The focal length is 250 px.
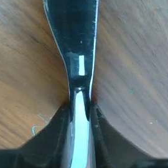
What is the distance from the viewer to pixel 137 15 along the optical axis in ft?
0.349

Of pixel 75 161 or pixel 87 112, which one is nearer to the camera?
pixel 87 112

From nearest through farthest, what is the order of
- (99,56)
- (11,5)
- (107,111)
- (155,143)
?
(11,5), (99,56), (107,111), (155,143)

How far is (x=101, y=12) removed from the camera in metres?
0.105

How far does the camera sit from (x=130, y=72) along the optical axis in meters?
0.130

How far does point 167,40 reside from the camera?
116 mm

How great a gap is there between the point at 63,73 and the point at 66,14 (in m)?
0.039

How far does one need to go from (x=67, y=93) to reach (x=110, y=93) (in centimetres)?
2.5

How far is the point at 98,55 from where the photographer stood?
12.1 centimetres

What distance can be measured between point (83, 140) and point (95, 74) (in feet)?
0.159

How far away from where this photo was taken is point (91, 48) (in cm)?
11.0

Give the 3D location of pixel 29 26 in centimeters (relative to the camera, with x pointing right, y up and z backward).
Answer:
(-2.4, 2.6, -10.8)

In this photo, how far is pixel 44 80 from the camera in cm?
13.3

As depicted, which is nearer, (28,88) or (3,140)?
(28,88)

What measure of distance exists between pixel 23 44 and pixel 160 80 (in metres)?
0.076

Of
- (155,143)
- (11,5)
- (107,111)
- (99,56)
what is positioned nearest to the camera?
(11,5)

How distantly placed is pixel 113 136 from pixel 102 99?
0.054 meters

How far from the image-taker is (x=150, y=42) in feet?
0.383

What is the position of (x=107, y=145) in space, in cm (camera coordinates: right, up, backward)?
(0.8, -2.1, -8.4)

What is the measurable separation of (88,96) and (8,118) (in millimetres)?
58

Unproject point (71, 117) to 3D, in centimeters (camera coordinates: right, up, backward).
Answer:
(-0.7, -1.9, -14.3)

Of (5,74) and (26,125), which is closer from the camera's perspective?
(5,74)

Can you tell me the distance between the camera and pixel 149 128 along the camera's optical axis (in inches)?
6.63
